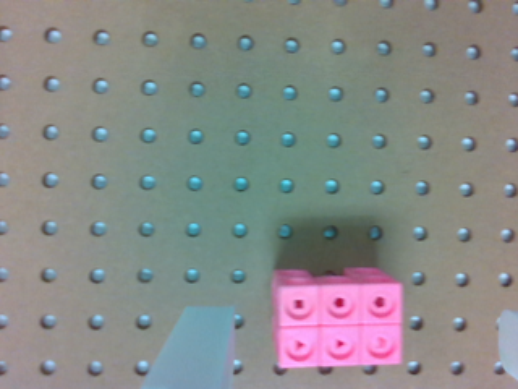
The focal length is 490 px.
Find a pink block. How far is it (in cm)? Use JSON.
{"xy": [382, 344], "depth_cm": 24.3}
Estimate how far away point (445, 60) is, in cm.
27.6
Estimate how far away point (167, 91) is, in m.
0.267
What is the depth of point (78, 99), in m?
0.265
